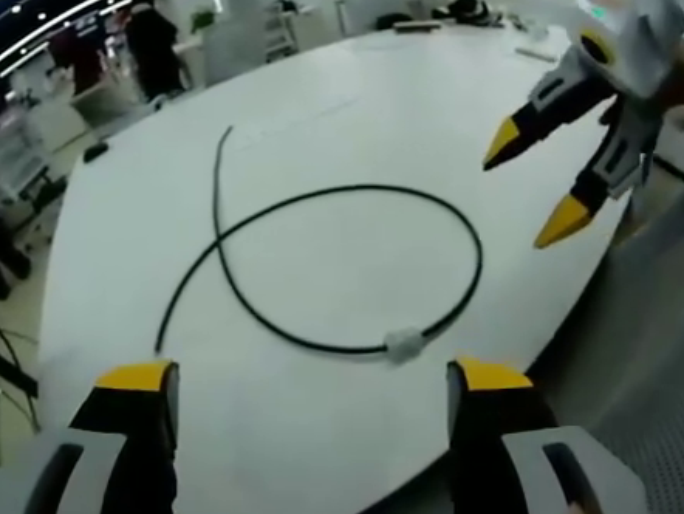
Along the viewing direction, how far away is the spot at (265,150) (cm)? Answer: About 56.2 cm.
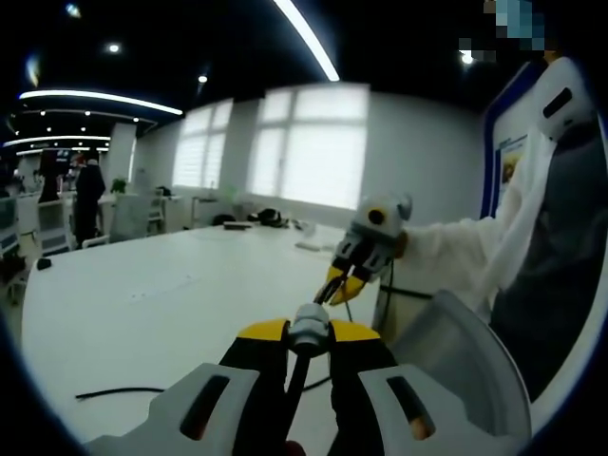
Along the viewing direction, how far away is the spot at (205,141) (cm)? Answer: About 309.9 cm.
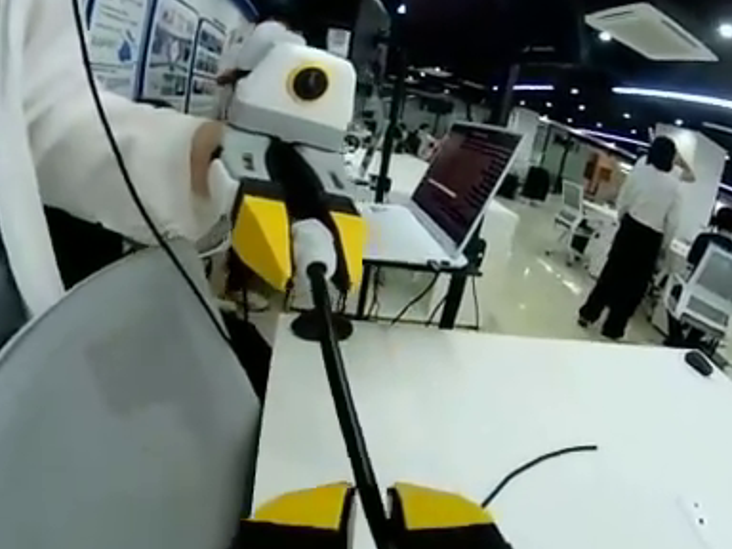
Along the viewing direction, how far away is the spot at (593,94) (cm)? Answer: About 479.6 cm.
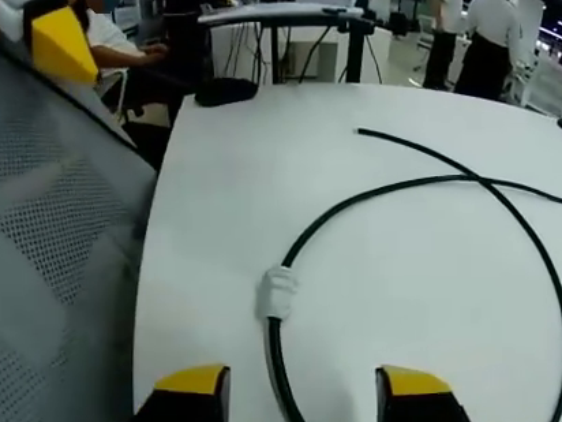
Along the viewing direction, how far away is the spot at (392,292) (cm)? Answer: About 17.7 cm.
